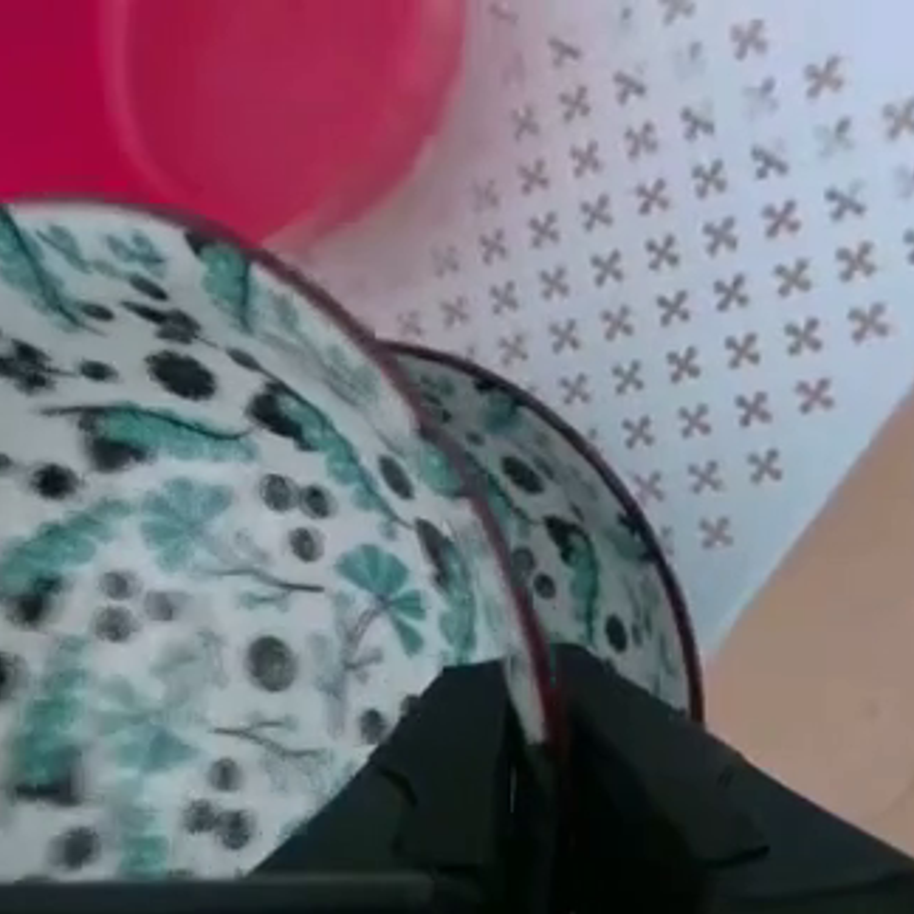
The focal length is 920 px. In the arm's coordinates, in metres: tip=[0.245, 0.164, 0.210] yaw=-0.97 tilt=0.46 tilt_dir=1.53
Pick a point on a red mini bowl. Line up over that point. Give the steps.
Red mini bowl: at (241, 111)
Going straight down, the gripper lands at: (639, 573)
Error right in the picture ≈ -0.097 m
Error up in the picture ≈ 0.110 m
Picture right, in the arm's axes = (cos(yaw), sin(yaw)) = (cos(-0.97), sin(-0.97)) = (0.565, -0.825)
Picture up, in the arm's axes = (-sin(yaw), cos(yaw)) = (0.825, 0.565)
Move = error right · picture right + error up · picture up = -0.097 · (0.565, -0.825) + 0.110 · (0.825, 0.565) = (0.036, 0.142) m
Target = tip + move = (0.245, 0.164) + (0.036, 0.142) = (0.281, 0.306) m
Distance to move = √(0.036² + 0.142²) = 0.146 m
Lined up to begin with (within 0.02 m)? 0.146 ≥ 0.02, so no
